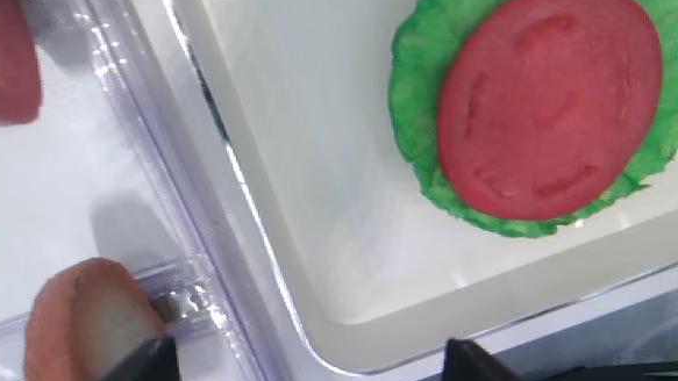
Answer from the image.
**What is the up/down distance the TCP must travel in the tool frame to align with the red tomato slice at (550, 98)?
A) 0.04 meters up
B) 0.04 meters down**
A) 0.04 meters up

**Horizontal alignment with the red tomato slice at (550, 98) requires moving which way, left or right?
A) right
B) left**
A) right

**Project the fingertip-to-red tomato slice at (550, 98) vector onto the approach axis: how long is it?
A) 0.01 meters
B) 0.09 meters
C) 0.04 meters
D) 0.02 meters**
B) 0.09 meters

